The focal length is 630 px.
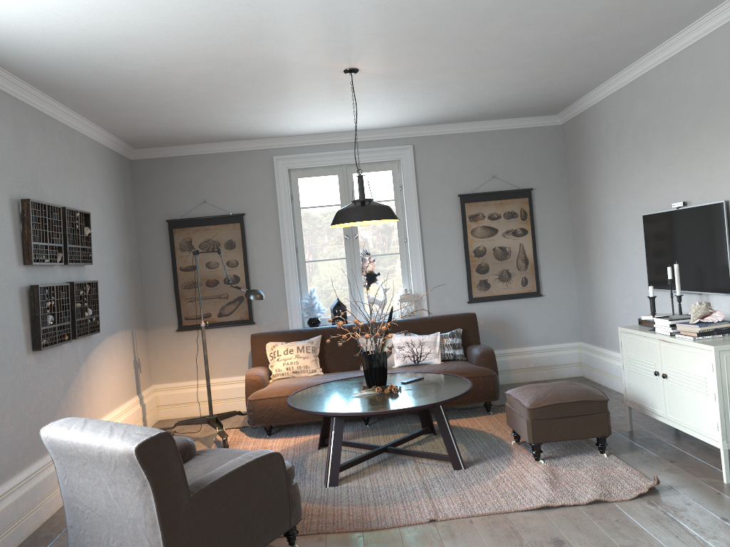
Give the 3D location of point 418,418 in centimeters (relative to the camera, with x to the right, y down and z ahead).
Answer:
(46, 128, 544)

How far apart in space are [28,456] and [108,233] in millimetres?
2290

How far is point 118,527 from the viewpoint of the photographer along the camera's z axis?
8.66 feet

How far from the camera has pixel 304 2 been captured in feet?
10.6

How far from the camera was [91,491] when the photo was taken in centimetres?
273

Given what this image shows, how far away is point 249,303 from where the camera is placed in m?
6.44

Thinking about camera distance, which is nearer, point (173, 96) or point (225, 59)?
point (225, 59)

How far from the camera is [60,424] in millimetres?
2854

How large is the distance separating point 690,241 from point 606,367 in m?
1.94

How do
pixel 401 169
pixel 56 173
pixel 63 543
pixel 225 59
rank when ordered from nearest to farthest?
pixel 63 543 → pixel 225 59 → pixel 56 173 → pixel 401 169

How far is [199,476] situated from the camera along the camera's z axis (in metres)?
3.09

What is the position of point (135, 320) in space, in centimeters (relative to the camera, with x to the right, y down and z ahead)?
(-220, 50, 608)

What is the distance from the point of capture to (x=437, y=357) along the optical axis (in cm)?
562

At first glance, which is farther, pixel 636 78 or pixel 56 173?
pixel 636 78

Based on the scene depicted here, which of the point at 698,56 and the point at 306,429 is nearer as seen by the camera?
the point at 698,56

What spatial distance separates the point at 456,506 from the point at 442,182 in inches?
151

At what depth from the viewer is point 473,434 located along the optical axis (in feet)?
15.7

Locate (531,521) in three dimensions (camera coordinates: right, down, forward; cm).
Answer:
(85, 128, 321)

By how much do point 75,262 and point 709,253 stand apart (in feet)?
14.6

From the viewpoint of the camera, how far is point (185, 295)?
252 inches

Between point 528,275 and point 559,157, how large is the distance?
50.4 inches

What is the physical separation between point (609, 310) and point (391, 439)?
251 cm

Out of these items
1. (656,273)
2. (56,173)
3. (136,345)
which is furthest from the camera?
(136,345)
